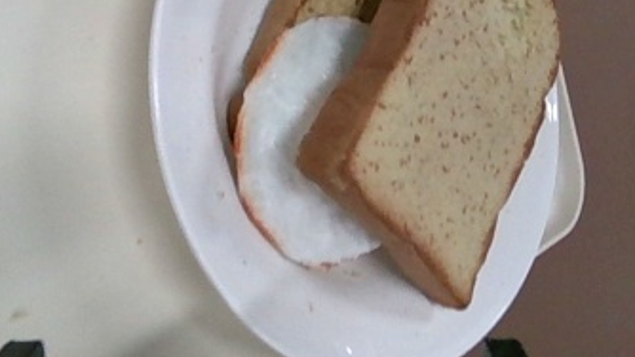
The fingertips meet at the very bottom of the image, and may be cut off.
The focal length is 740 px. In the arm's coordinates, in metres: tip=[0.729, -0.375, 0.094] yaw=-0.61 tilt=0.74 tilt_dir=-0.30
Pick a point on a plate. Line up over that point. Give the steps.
Plate: at (210, 21)
Where the gripper would land: (86, 299)
Error right in the picture: about 0.039 m
Error up in the picture: about 0.093 m
Picture right, in the arm's axes = (cos(yaw), sin(yaw)) = (cos(-0.61), sin(-0.61)) = (0.820, -0.573)
Picture up, in the arm's axes = (-sin(yaw), cos(yaw)) = (0.573, 0.820)
Move = error right * picture right + error up * picture up = 0.039 * (0.820, -0.573) + 0.093 * (0.573, 0.820) = (0.085, 0.054) m
Target = tip + move = (0.729, -0.375) + (0.085, 0.054) = (0.814, -0.321) m
Distance to move = sqrt(0.085^2 + 0.054^2) = 0.101 m
Lined up already (within 0.02 m)? 0.101 >= 0.02, so no
